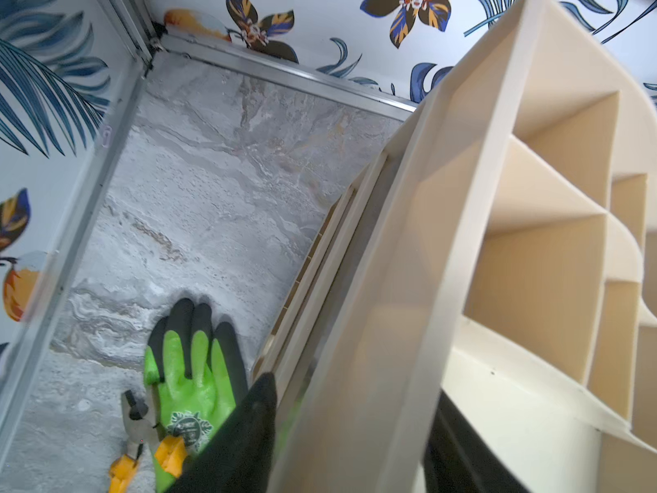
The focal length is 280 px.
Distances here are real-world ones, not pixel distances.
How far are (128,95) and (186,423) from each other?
0.36 metres

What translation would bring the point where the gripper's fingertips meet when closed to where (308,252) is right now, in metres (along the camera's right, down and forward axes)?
(-0.031, -0.040, 0.250)

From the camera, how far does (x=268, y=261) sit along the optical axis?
1.112ft

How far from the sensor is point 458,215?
3.01 inches

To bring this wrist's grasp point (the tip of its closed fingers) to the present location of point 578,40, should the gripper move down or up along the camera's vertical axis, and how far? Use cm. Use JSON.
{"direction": "up", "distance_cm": 11.8}

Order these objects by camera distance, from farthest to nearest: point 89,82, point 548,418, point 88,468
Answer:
1. point 89,82
2. point 88,468
3. point 548,418

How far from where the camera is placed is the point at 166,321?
304mm

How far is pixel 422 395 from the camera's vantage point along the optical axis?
0.07 meters

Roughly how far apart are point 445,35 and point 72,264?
50.9 centimetres

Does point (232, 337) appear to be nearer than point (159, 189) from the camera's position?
Yes

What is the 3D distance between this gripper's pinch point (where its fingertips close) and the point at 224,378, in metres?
0.24

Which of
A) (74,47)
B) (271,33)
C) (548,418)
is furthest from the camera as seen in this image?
(271,33)

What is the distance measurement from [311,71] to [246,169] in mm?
173

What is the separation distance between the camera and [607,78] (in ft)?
0.33

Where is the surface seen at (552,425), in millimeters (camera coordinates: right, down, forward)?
(108, 80, 129)

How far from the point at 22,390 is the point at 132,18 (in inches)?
15.96

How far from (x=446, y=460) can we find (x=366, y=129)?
383 mm

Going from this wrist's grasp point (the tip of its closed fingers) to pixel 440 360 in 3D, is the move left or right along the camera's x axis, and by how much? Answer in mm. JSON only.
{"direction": "right", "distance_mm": 22}

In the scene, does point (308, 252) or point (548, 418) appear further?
point (308, 252)

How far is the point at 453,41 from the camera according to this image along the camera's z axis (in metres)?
0.35

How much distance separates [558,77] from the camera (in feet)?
0.34

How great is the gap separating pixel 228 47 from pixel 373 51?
0.666ft

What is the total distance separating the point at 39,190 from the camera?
31.3 cm

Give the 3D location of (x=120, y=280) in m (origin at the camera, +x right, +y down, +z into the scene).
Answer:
(-0.222, 0.033, 0.314)

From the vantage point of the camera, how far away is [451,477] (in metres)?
0.07

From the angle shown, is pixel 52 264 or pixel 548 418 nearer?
pixel 548 418

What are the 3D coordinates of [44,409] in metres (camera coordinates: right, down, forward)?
(-0.267, 0.145, 0.288)
